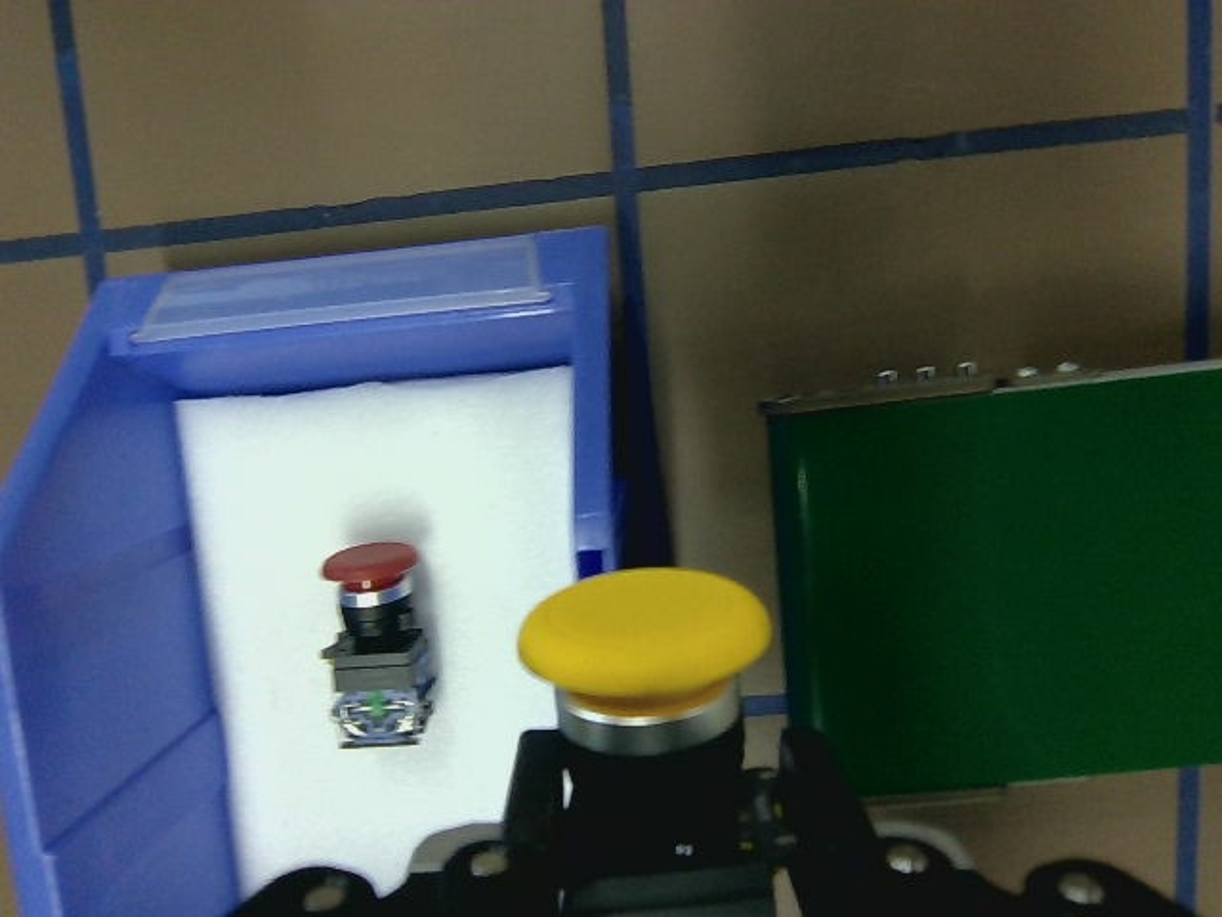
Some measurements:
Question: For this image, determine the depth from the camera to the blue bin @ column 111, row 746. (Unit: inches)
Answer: about 12.6 in

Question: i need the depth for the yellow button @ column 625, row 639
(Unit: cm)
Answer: about 14.0 cm

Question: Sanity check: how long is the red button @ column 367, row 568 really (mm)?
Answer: about 35 mm

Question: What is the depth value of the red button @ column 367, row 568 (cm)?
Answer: about 34.2 cm

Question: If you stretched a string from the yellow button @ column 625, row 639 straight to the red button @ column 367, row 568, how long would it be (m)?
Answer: about 0.225 m

